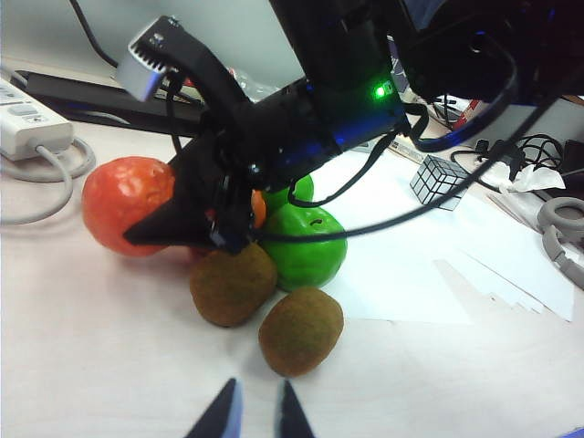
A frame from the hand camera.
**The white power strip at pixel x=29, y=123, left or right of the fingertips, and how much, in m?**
left 0.233

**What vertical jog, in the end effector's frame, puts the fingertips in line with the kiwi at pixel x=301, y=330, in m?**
down 0.126

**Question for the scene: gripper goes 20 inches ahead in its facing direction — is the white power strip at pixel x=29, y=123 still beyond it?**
no

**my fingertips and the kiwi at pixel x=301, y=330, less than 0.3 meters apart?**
yes

